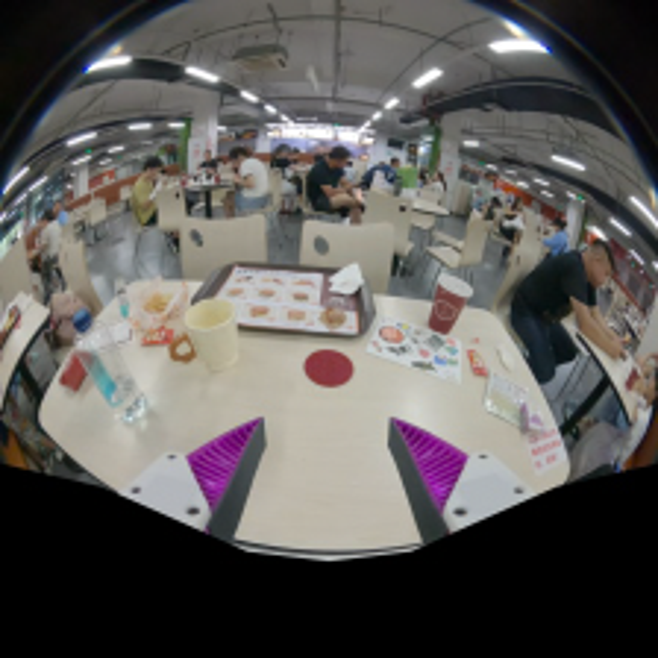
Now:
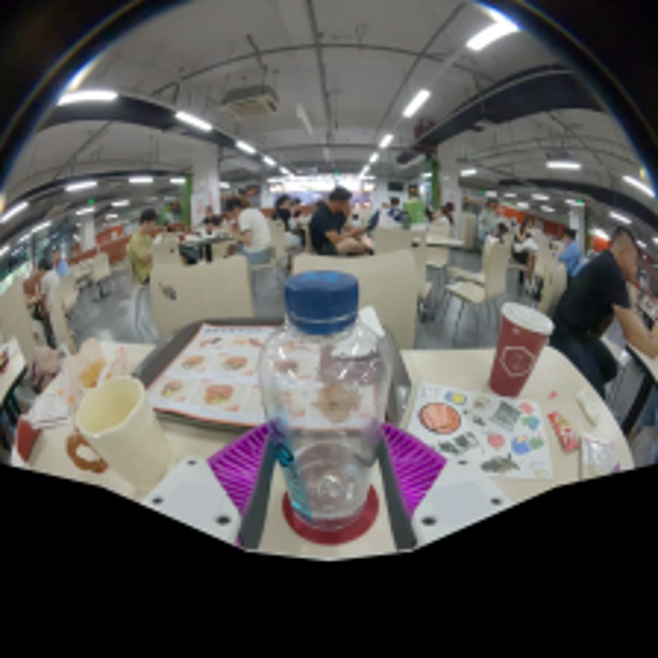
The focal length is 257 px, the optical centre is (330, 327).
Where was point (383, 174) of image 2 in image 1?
[384, 130]
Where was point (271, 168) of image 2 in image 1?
[272, 116]
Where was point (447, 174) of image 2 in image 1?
[449, 142]
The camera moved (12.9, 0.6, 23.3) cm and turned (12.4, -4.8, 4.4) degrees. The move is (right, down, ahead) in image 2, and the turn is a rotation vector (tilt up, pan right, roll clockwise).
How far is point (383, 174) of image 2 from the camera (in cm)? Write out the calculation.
Same point in image 1: (384, 130)
Lens distortion: too large to triangulate
Depth by eye ≈ 638.4 cm
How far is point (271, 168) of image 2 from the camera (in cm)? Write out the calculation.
Same point in image 1: (272, 116)
Lens distortion: too large to triangulate
Depth by eye ≈ 624.1 cm
